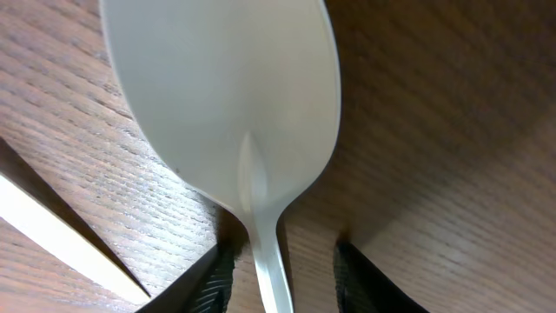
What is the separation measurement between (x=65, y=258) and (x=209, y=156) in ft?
0.253

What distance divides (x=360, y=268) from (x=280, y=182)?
0.101 ft

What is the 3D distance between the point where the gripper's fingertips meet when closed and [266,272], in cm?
0.6

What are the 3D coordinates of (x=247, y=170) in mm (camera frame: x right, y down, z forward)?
(-8, 3, 65)

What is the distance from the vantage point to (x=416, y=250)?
96 mm

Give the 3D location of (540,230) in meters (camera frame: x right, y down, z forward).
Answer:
(0.083, 0.024, 0.090)

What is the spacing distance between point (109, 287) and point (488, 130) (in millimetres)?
137

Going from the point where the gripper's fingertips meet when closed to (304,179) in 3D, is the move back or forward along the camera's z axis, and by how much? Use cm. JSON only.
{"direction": "back", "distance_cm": 2.9}

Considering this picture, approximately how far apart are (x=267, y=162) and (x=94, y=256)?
77 millimetres

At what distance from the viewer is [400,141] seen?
0.068 meters

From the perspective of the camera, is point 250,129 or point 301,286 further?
point 301,286

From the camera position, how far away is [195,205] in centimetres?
8.2

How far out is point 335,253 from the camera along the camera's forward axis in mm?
92

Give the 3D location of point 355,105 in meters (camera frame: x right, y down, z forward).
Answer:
(0.017, -0.011, 0.062)

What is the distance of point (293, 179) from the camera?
67mm

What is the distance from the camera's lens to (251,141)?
0.060 metres

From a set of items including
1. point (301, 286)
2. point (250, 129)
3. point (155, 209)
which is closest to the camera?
point (250, 129)

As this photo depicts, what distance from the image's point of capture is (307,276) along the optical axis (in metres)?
0.106

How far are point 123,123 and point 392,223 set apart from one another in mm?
79

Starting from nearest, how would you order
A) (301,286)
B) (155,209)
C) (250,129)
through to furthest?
(250,129), (155,209), (301,286)

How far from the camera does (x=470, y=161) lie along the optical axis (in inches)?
2.83

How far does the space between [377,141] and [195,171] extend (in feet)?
0.143

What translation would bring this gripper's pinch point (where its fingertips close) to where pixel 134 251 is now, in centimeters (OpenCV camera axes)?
(-4.9, -0.1, 0.0)

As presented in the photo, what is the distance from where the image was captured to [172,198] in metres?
0.080

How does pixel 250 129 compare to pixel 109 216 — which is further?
pixel 109 216

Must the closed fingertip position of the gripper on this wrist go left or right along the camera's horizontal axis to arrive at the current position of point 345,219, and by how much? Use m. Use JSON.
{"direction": "right", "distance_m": 0.021}
